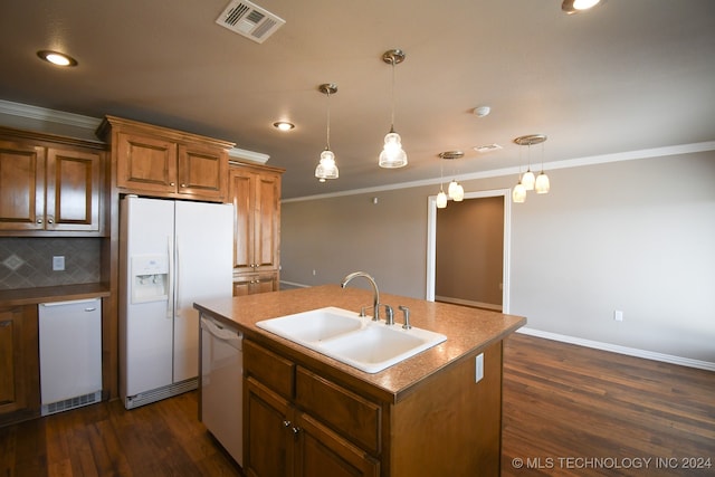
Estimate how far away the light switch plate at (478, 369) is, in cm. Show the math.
Endpoints: (479, 353), (479, 382)
Actual size ≈ 13.6 cm
Size in the image = 382 - 353 = 29 px
Focal length ≈ 320 px
Depth = focal length × actual size / size in the image = 320 × 13.6 / 29 = 150.1 cm
